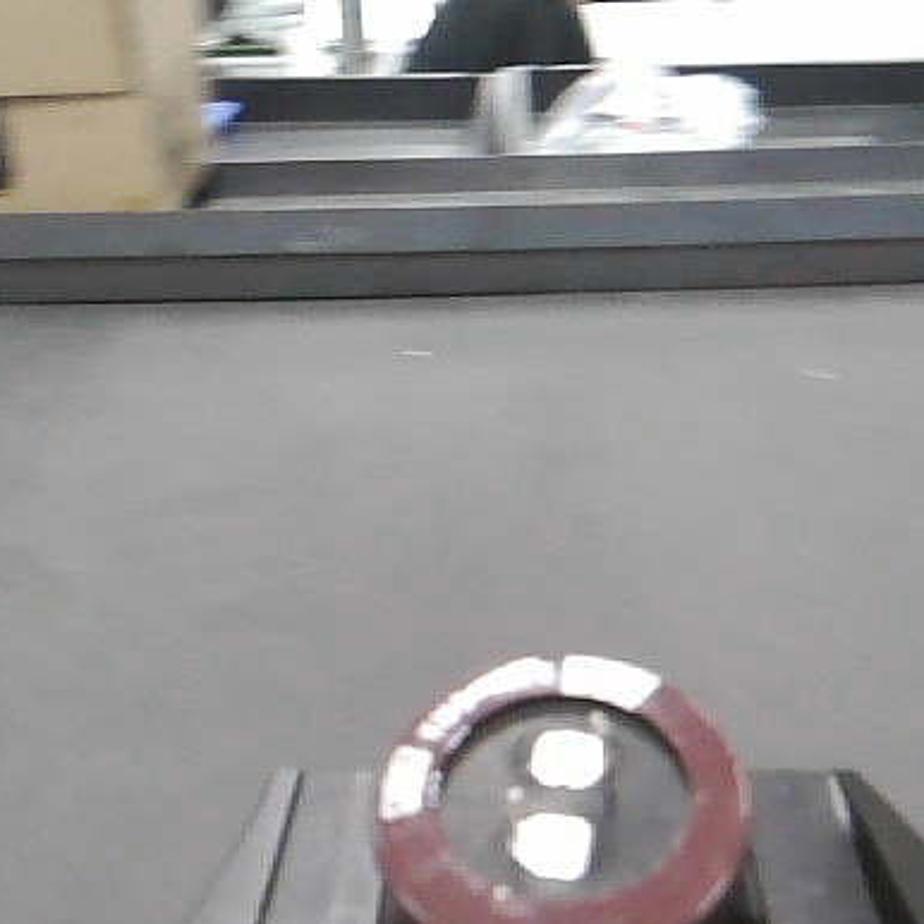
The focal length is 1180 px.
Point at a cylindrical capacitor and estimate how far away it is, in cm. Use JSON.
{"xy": [561, 807], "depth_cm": 9.6}
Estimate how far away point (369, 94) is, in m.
1.799
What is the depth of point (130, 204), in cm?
96.7
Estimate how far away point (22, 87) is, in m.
0.904
